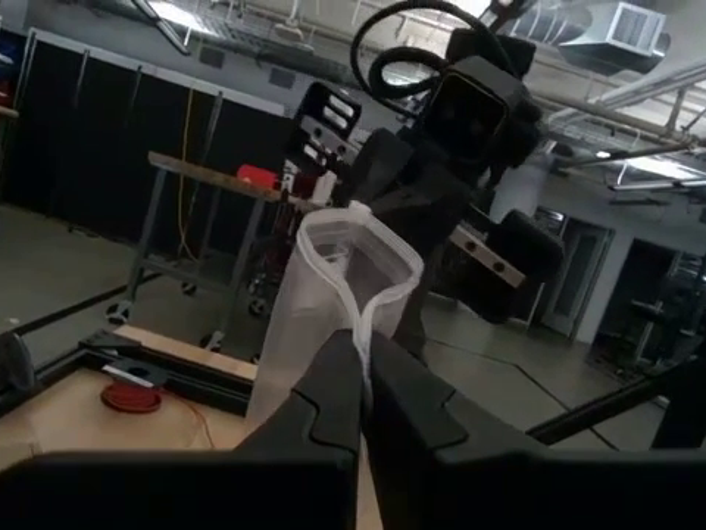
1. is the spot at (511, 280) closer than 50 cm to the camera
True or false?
True.
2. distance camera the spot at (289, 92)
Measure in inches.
I'd say 189.8 in.
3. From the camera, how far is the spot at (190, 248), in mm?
Its depth is about 3492 mm.
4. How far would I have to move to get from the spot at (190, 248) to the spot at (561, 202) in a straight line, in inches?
Roughly 151.7 in.
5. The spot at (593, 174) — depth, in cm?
515.6 cm from the camera.
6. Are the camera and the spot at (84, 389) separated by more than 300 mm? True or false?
True.
